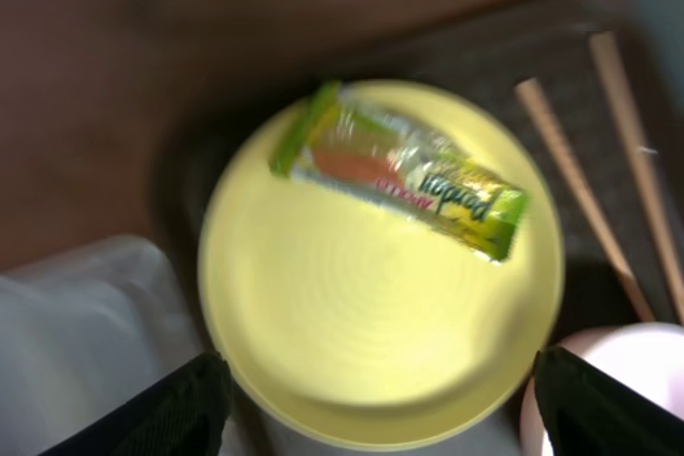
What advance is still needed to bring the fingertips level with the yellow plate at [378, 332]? about 109mm
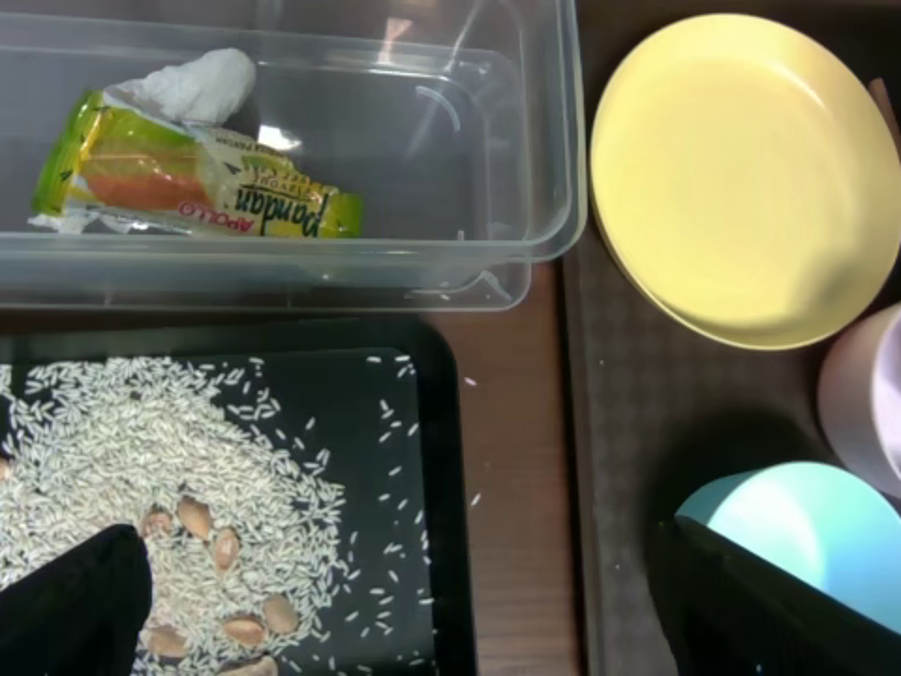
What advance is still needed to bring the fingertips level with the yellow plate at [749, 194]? about 273mm
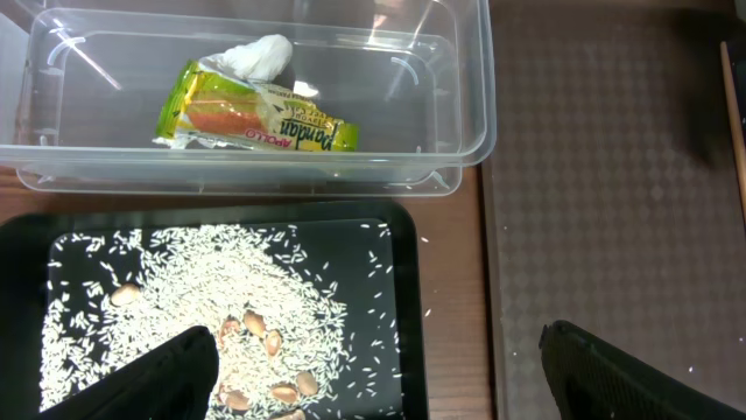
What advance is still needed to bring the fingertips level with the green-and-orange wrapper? about 202mm
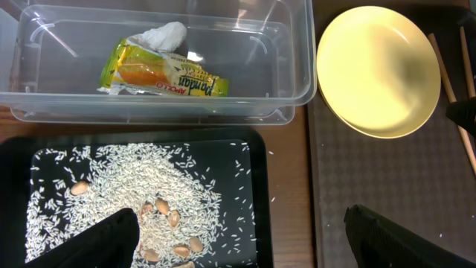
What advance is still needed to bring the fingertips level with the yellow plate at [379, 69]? about 281mm
